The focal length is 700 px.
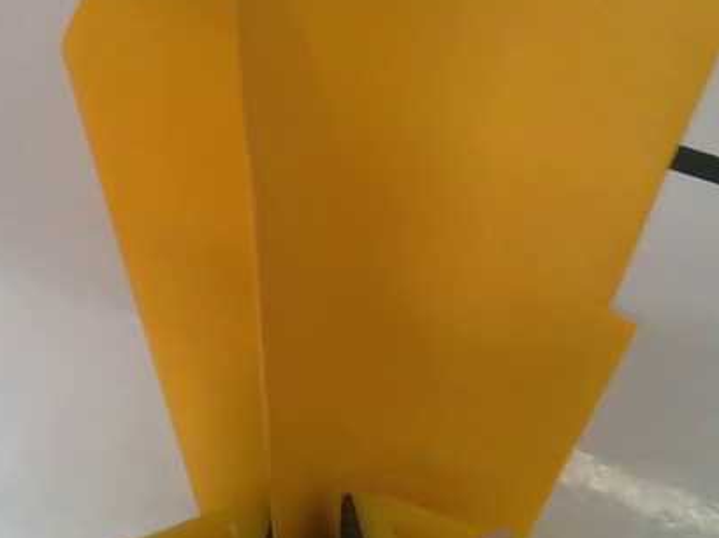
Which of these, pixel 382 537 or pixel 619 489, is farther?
pixel 619 489

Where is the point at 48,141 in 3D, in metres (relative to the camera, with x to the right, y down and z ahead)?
(-0.051, -0.021, 0.109)

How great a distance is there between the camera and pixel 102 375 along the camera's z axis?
105mm

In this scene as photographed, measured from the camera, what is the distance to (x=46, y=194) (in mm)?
108

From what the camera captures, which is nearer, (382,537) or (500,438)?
(382,537)

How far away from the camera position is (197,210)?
0.349 ft

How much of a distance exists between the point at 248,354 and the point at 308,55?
0.05 metres

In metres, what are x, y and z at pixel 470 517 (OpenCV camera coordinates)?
(0.016, 0.035, 0.100)

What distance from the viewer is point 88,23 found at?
0.363 ft

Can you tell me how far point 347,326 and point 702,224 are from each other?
5.4 cm

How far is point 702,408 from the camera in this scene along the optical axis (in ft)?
0.34

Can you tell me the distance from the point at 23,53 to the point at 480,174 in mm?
77

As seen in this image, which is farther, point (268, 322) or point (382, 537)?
point (268, 322)

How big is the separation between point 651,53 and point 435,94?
32 millimetres

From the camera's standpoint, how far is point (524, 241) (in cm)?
10.4

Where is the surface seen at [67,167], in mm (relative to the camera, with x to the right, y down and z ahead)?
(-47, -16, 108)

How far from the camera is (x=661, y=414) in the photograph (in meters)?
0.10

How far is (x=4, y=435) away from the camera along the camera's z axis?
104 millimetres

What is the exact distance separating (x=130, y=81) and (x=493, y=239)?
62mm

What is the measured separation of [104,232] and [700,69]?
9.4 cm

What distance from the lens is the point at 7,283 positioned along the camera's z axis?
0.11m
